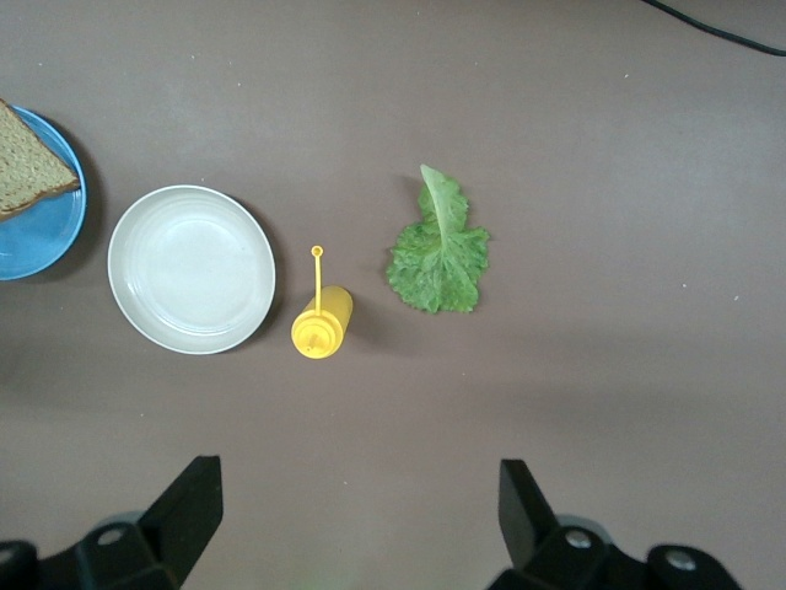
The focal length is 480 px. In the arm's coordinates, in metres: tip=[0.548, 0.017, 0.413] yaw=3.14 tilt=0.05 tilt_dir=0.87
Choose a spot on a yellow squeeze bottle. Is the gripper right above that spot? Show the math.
Yellow squeeze bottle: at (321, 326)
Where the gripper would land: (395, 292)
Offset right in the image ≈ -0.064 m
Offset up in the image ≈ -0.008 m
Image right, in the arm's axes = (cos(yaw), sin(yaw)) = (cos(3.14), sin(3.14)) = (-1.000, 0.002)
Image up, in the arm's axes = (-sin(yaw), cos(yaw)) = (-0.002, -1.000)
Move = offset right × image right + offset up × image up = -0.064 × (-1.000, 0.002) + (-0.008) × (-0.002, -1.000) = (0.064, 0.008) m
Target = tip + move = (0.548, 0.017) + (0.064, 0.008) = (0.612, 0.025) m
Distance to move = √(0.064² + 0.008²) = 0.064 m
Lined up (within 0.02 m)? 0.064 ≥ 0.02, so no
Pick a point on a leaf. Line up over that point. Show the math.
Leaf: at (440, 257)
Where the gripper would land: (395, 292)
Offset right in the image ≈ 0.052 m
Offset up in the image ≈ 0.042 m
Image right, in the arm's axes = (cos(yaw), sin(yaw)) = (cos(3.14), sin(3.14)) = (-1.000, 0.002)
Image up, in the arm's axes = (-sin(yaw), cos(yaw)) = (-0.002, -1.000)
Move = offset right × image right + offset up × image up = 0.052 × (-1.000, 0.002) + 0.042 × (-0.002, -1.000) = (-0.052, -0.042) m
Target = tip + move = (0.548, 0.017) + (-0.052, -0.042) = (0.496, -0.025) m
Distance to move = √((-0.052)² + (-0.042)²) = 0.067 m
Already lined up (within 0.02 m)? 0.067 ≥ 0.02, so no
